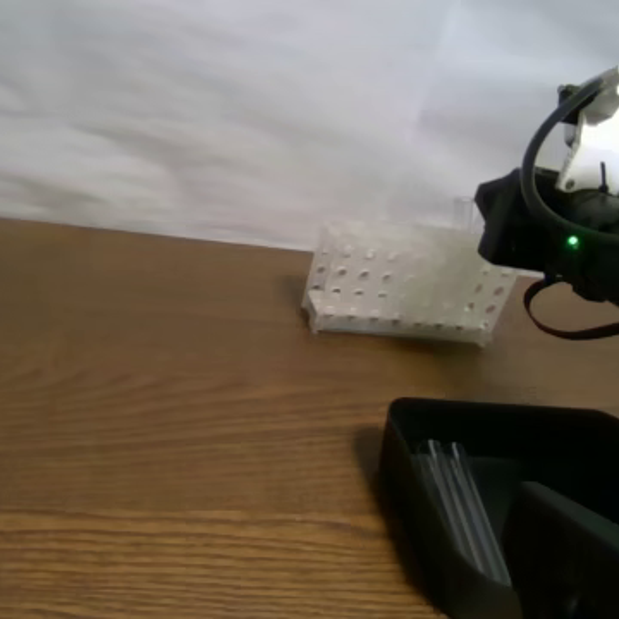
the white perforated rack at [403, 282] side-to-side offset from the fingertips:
13 centimetres to the right
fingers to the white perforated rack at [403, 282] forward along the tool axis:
39 centimetres
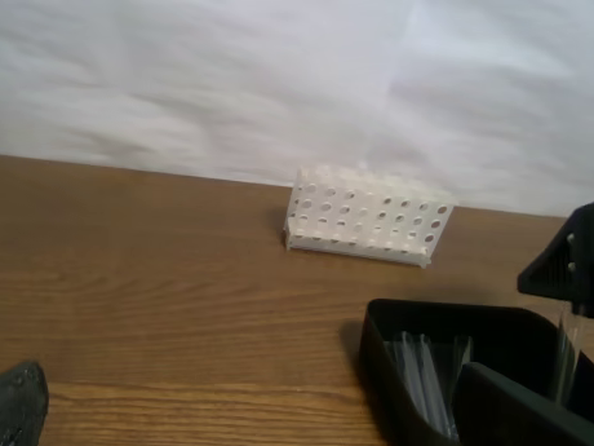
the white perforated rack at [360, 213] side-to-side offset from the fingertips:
11 centimetres to the right
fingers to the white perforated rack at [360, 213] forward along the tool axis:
39 centimetres
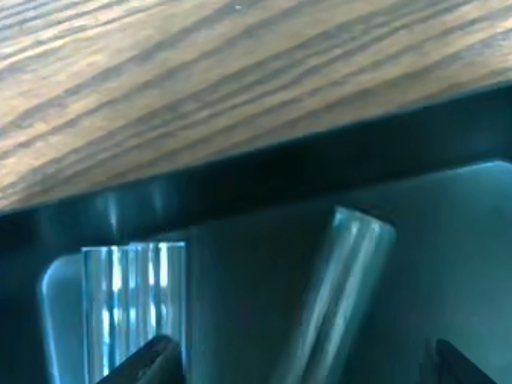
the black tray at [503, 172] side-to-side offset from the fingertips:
6 centimetres to the right
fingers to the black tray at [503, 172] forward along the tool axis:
6 centimetres
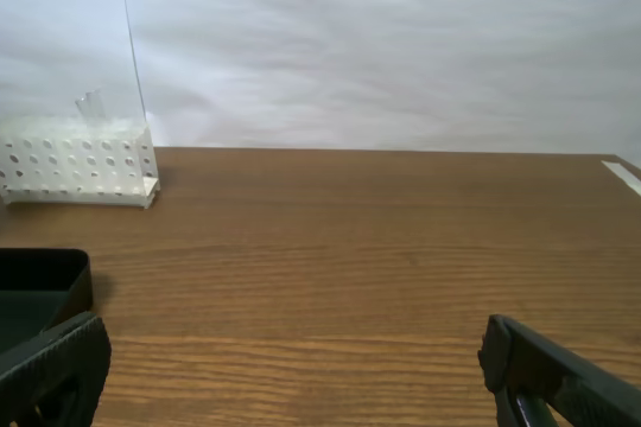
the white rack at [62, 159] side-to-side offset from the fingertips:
27 centimetres to the left
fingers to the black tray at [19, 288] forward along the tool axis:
19 centimetres
